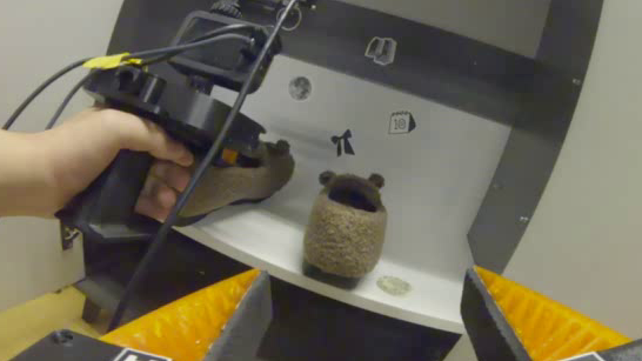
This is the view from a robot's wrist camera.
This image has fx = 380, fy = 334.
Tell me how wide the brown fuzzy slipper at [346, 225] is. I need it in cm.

Approximately 7 centimeters

